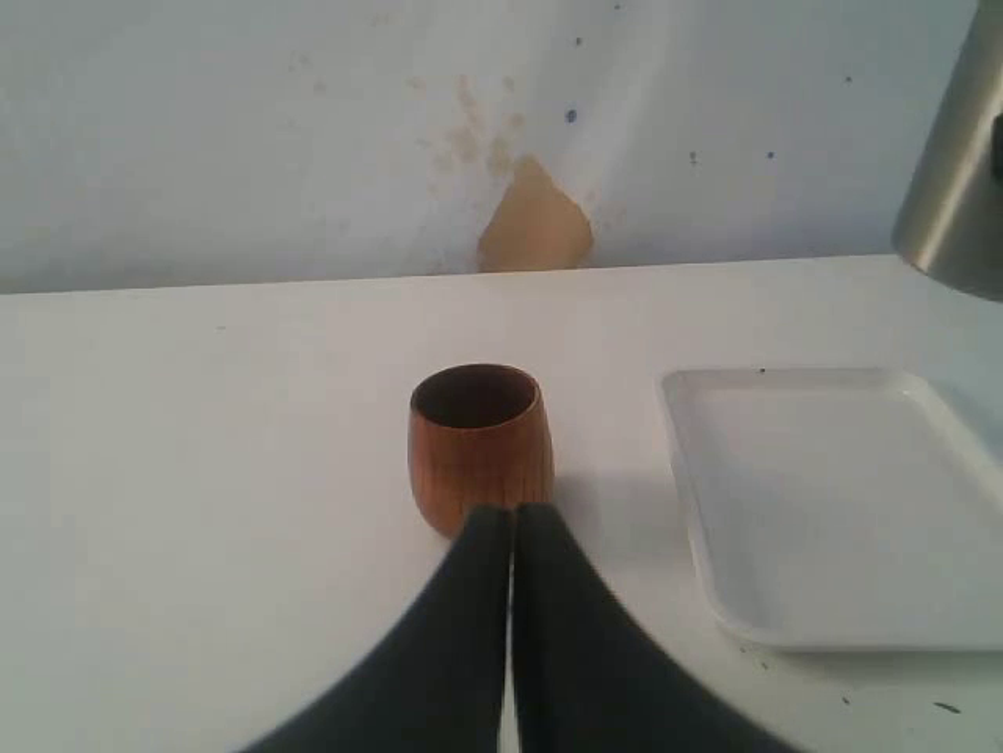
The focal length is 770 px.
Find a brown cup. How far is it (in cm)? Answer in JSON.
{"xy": [481, 443], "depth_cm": 36.0}
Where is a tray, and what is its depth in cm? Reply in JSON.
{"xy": [832, 504], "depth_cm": 42.2}
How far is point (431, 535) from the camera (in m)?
0.419
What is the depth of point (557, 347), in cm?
60.6
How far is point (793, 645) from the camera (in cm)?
33.7
